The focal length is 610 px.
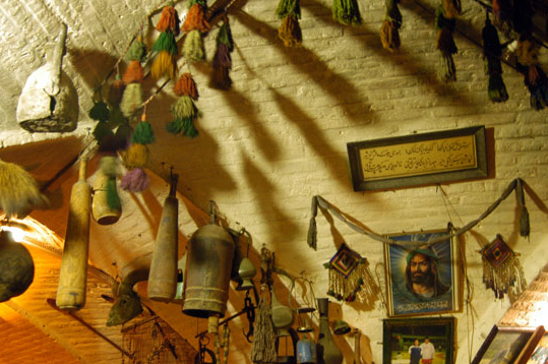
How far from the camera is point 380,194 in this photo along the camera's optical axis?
4.33 metres

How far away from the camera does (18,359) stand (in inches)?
257

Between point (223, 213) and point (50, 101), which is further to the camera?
point (223, 213)

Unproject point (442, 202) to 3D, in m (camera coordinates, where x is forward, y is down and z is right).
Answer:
(4.30, 0.15, 1.18)

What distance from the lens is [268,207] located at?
438 centimetres

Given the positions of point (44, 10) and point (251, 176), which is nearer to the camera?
point (44, 10)

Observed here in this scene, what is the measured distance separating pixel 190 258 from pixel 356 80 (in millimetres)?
1641

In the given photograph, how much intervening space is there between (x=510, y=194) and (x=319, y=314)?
5.18ft

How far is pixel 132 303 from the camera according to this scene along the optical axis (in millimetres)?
4288

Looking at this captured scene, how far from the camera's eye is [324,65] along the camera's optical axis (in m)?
4.13

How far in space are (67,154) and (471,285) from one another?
2941mm

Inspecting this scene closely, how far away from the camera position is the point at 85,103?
12.9 feet

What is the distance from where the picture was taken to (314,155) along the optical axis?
4278 millimetres

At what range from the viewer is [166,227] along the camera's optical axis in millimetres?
3511

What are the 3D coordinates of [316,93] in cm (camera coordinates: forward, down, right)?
(417, -60, 29)

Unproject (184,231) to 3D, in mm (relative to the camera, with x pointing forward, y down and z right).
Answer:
(4412, 354, -643)

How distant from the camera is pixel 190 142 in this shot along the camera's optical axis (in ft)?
14.0

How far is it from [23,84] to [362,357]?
3017 mm

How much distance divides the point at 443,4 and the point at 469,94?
3.70 feet

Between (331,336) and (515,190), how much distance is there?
63.3 inches

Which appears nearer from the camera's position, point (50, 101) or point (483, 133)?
point (50, 101)
